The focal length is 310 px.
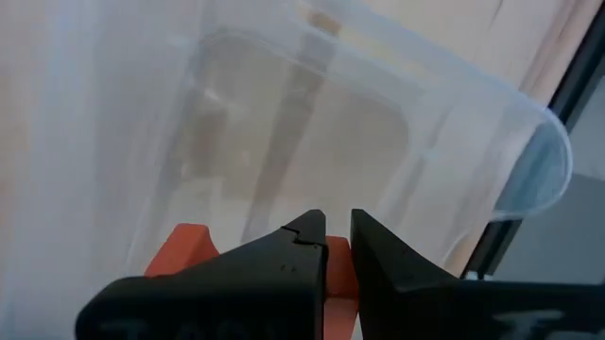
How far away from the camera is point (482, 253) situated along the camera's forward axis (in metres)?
0.197

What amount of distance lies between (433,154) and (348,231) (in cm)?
6.5

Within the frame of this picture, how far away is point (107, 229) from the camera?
16.2 centimetres

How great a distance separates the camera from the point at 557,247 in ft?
0.664

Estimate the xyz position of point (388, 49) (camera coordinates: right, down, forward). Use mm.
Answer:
(41, -61, 151)

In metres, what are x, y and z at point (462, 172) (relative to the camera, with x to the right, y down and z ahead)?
(0.091, 0.000, 0.177)

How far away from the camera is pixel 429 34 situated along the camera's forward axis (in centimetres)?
15.1

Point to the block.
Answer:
(184,254)

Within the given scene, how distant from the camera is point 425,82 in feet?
0.520

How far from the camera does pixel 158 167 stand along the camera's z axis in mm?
155

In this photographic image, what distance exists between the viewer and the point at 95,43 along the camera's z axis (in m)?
0.135

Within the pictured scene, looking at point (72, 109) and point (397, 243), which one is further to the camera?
point (72, 109)

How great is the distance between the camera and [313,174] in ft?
0.545

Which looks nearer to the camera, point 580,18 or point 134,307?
point 134,307

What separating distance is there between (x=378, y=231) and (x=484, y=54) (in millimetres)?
128

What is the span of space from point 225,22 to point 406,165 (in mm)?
118

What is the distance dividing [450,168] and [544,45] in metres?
0.079

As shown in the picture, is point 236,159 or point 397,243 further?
point 236,159
